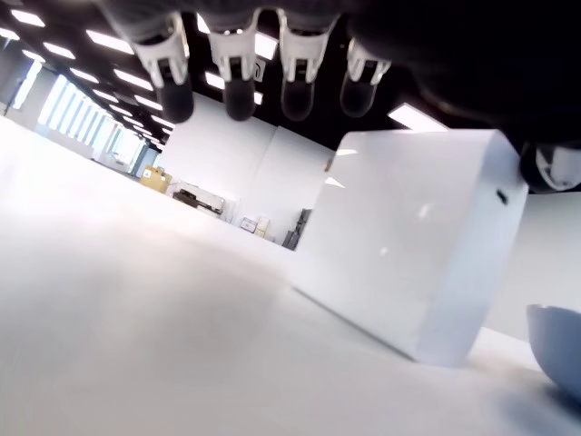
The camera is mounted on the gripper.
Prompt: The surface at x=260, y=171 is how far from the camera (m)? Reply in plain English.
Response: Roughly 6.18m.

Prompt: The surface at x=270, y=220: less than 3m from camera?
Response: No.

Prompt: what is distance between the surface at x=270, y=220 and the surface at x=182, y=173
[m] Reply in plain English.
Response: It comes to 1.67m.

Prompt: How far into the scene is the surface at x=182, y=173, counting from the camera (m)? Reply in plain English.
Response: Maybe 6.14m.

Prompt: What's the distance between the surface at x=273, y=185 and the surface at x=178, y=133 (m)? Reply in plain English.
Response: I'd say 1.85m.

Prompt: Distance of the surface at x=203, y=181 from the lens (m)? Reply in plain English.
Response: It's 6.17m away.

